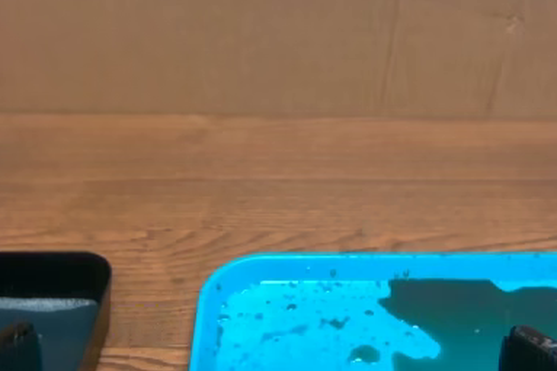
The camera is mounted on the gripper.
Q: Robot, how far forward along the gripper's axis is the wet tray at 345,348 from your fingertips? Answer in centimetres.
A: about 14.7 cm
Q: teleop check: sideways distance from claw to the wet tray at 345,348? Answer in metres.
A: 0.047 m to the right
